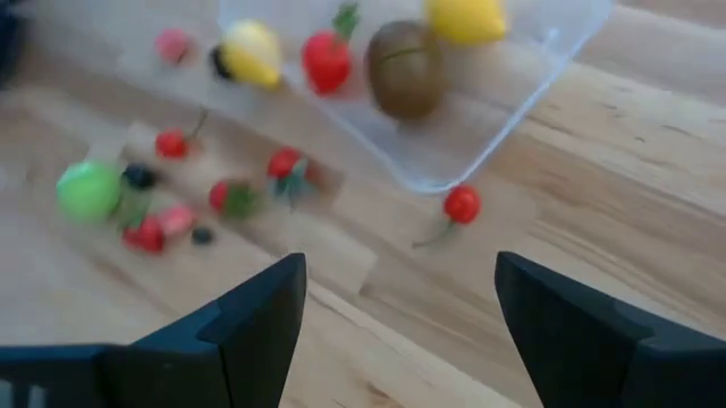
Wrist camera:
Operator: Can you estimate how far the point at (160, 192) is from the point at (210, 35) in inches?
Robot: 6.0
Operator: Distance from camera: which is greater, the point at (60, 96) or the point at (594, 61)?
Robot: point at (60, 96)
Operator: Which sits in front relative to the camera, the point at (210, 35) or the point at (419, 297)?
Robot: point at (419, 297)
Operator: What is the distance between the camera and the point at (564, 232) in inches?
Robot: 9.9
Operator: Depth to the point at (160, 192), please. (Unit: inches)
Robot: 13.4
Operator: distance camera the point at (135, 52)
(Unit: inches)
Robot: 14.3
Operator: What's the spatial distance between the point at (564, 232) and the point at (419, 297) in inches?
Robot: 4.3
